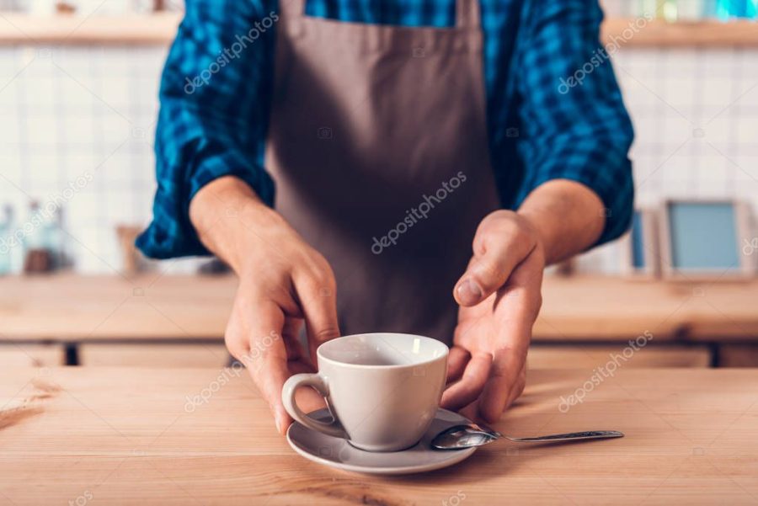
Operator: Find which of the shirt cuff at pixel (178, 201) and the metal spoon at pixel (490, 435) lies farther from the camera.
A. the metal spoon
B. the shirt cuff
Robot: B
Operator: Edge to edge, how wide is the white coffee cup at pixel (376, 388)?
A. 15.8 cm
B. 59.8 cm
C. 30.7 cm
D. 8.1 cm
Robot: D
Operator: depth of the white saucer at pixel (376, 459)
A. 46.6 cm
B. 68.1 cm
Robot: B
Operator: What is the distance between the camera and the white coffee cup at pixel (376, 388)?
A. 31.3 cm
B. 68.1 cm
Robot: B
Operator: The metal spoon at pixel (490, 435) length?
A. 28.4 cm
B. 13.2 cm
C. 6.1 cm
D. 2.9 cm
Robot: B
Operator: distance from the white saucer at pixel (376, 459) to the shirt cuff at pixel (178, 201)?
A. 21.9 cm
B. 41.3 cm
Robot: B
